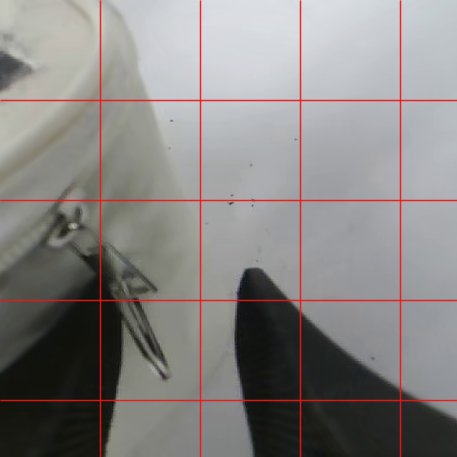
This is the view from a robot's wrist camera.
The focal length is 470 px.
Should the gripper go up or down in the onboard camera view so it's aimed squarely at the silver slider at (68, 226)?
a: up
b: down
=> a
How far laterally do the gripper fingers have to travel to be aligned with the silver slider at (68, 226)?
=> Left by 2.0 centimetres
